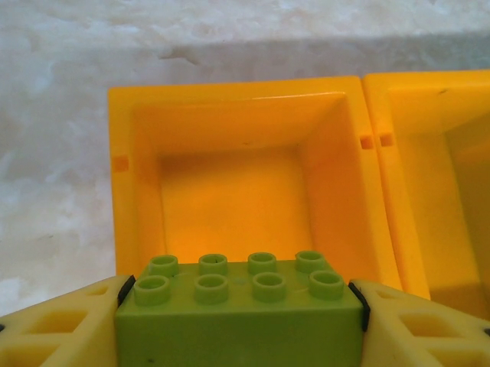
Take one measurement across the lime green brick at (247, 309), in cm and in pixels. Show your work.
True span ≈ 6.0 cm
Edges: (119, 309), (361, 309)
Span in the image = 361 − 119 = 242 px
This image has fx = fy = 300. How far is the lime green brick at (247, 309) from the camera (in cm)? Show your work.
Depth = focal length × true span ÷ span in the image = 300 × 6.0 ÷ 242 = 7.4 cm
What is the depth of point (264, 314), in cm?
7.0
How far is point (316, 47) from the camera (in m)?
0.24
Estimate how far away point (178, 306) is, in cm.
7.3
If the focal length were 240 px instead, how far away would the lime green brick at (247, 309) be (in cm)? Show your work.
Depth = focal length × true span ÷ span in the image = 240 × 6.0 ÷ 242 = 6.0 cm
